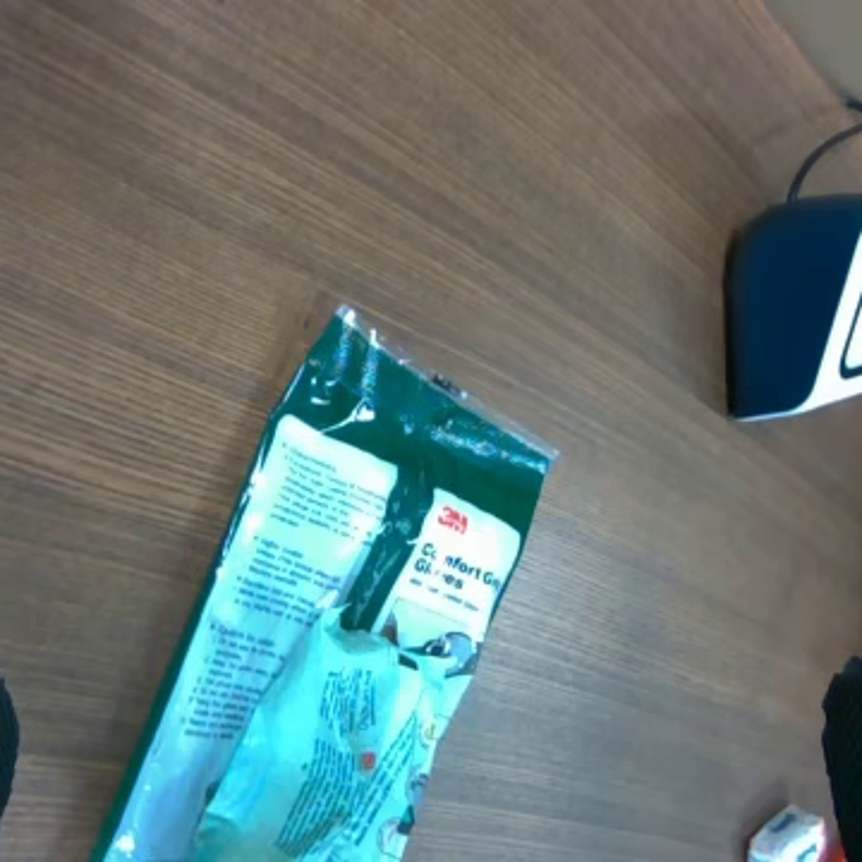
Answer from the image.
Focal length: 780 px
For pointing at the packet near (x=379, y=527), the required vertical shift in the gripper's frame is down.
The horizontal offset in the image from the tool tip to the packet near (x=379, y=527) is 1.6 centimeters left.
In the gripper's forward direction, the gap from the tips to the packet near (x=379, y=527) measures 18.4 centimeters.
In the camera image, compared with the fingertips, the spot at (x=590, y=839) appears lower.
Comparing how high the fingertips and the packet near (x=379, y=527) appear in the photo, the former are lower.
